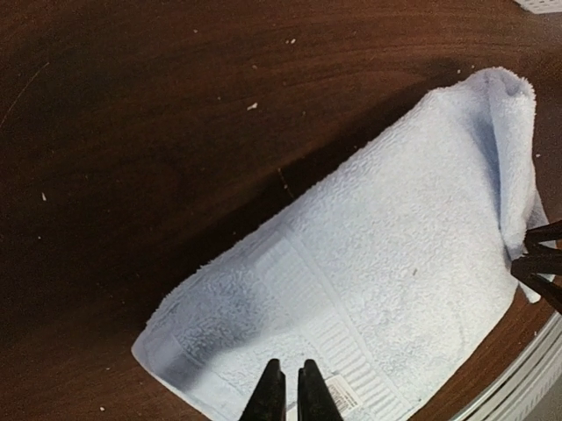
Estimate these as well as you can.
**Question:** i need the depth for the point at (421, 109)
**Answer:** 149 mm

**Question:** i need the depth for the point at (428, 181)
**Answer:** 154 mm

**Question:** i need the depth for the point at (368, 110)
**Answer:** 160 mm

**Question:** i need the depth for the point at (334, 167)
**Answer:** 156 mm

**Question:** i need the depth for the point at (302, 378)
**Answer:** 78 mm

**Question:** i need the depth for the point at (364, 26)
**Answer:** 158 mm

